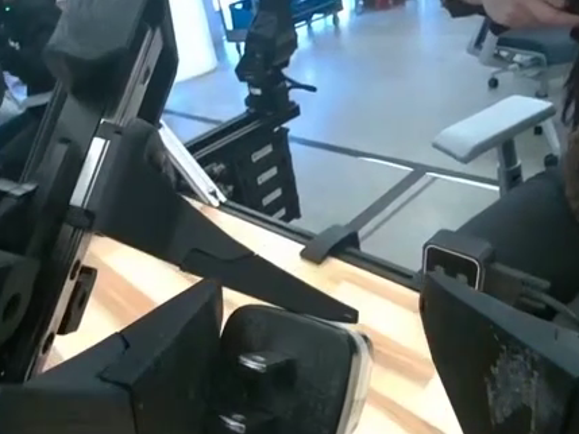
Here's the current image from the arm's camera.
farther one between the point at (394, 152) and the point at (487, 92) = the point at (487, 92)
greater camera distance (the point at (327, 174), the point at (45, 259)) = the point at (327, 174)
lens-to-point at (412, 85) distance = 3.24 metres
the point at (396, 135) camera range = 2.58 metres
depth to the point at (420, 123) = 2.66 metres
